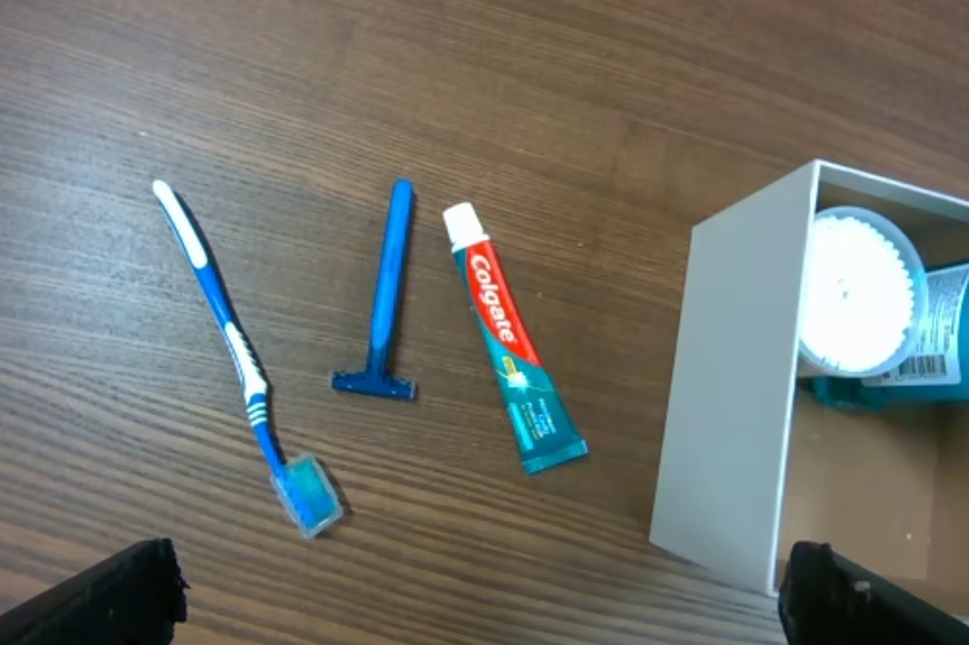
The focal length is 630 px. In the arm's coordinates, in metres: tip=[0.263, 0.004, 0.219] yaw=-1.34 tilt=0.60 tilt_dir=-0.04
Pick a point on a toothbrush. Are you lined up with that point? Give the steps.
Toothbrush: at (303, 487)
Going straight down, the gripper lands at: (397, 467)
Error right in the image ≈ -0.045 m
Error up in the image ≈ -0.009 m
Image right, in the arm's axes = (cos(yaw), sin(yaw)) = (cos(-1.34), sin(-1.34)) = (0.229, -0.973)
Image up, in the arm's axes = (-sin(yaw), cos(yaw)) = (0.973, 0.229)
Move = error right · image right + error up · image up = -0.045 · (0.229, -0.973) + (-0.009) · (0.973, 0.229) = (-0.019, 0.042) m
Target = tip + move = (0.263, 0.004) + (-0.019, 0.042) = (0.244, 0.046) m
Length of the move = √((-0.019)² + 0.042²) = 0.046 m
Lined up (within 0.02 m)? 0.046 ≥ 0.02, so no
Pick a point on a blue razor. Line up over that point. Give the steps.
Blue razor: at (373, 380)
Going straight down, the gripper lands at: (397, 467)
Error right in the image ≈ -0.013 m
Error up in the image ≈ 0.043 m
Image right, in the arm's axes = (cos(yaw), sin(yaw)) = (cos(-1.34), sin(-1.34)) = (0.229, -0.973)
Image up, in the arm's axes = (-sin(yaw), cos(yaw)) = (0.973, 0.229)
Move = error right · image right + error up · image up = -0.013 · (0.229, -0.973) + 0.043 · (0.973, 0.229) = (0.039, 0.022) m
Target = tip + move = (0.263, 0.004) + (0.039, 0.022) = (0.302, 0.026) m
Length of the move = √(0.039² + 0.022²) = 0.045 m
Lined up before moving (within 0.02 m)? 0.045 ≥ 0.02, so no
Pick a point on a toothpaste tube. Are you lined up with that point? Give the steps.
Toothpaste tube: at (549, 442)
Going straight down, the gripper lands at: (397, 467)
Error right in the image ≈ 0.077 m
Error up in the image ≈ 0.013 m
Image right, in the arm's axes = (cos(yaw), sin(yaw)) = (cos(-1.34), sin(-1.34)) = (0.229, -0.973)
Image up, in the arm's axes = (-sin(yaw), cos(yaw)) = (0.973, 0.229)
Move = error right · image right + error up · image up = 0.077 · (0.229, -0.973) + 0.013 · (0.973, 0.229) = (0.030, -0.072) m
Target = tip + move = (0.263, 0.004) + (0.030, -0.072) = (0.293, -0.068) m
Length of the move = √(0.030² + (-0.072)²) = 0.078 m
Lined up (within 0.02 m)? 0.078 ≥ 0.02, so no
